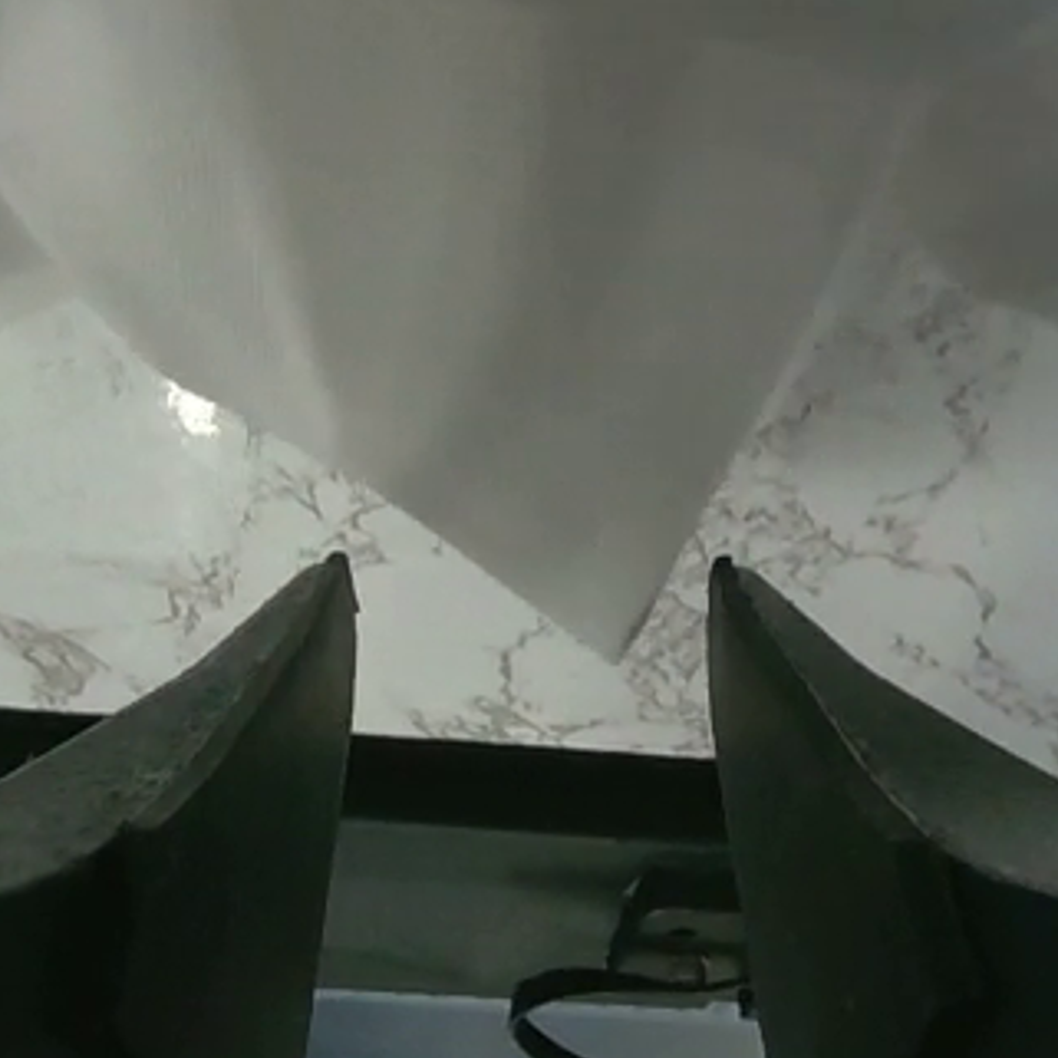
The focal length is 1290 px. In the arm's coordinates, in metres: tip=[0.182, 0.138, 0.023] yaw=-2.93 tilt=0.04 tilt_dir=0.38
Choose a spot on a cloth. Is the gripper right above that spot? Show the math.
Cloth: at (443, 18)
Spot straight below the gripper: (534, 471)
Error right in the picture ≈ -0.007 m
Error up in the picture ≈ 0.064 m
Picture right, in the arm's axes = (cos(yaw), sin(yaw)) = (cos(-2.93), sin(-2.93)) = (-0.978, -0.210)
Picture up, in the arm's axes = (-sin(yaw), cos(yaw)) = (0.210, -0.978)
Move = error right · picture right + error up · picture up = -0.007 · (-0.978, -0.210) + 0.064 · (0.210, -0.978) = (0.020, -0.061) m
Target = tip + move = (0.182, 0.138) + (0.020, -0.061) = (0.202, 0.077) m
Distance to move = √(0.020² + (-0.061)²) = 0.064 m
Lined up (within 0.02 m)? 0.064 ≥ 0.02, so no
